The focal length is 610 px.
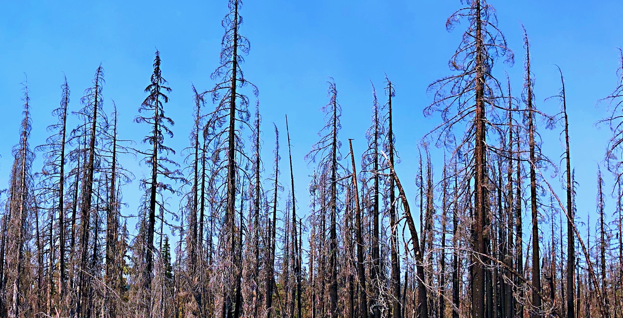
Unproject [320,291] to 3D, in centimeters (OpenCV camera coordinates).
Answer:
(45, 683, 3152)

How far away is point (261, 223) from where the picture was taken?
18684 mm

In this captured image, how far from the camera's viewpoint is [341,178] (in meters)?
12.0

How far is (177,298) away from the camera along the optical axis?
18.5 metres

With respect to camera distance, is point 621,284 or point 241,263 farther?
point 621,284

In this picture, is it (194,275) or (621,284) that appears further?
(621,284)

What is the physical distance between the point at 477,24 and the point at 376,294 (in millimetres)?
7193

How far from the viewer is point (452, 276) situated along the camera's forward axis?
3042 centimetres

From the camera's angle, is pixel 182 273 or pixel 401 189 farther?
pixel 182 273

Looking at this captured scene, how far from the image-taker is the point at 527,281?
35.6ft

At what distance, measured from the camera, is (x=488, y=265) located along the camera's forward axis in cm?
1151

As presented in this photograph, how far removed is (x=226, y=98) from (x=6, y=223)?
1403 cm

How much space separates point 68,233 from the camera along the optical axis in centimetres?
2529

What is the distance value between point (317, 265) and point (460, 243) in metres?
10.4

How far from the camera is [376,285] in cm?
1219

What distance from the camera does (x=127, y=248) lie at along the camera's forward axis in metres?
20.6

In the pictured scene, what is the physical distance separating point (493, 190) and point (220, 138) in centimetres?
809

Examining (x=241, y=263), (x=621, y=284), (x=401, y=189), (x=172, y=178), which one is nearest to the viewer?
(x=401, y=189)

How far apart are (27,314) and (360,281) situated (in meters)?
11.9

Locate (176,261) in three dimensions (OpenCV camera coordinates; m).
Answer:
(-4.26, 3.24, 18.97)

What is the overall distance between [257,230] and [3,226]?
1693 centimetres

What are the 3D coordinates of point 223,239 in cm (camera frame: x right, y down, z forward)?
(-263, 241, 1801)

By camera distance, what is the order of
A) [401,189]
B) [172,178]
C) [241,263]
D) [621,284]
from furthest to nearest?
[621,284], [172,178], [241,263], [401,189]
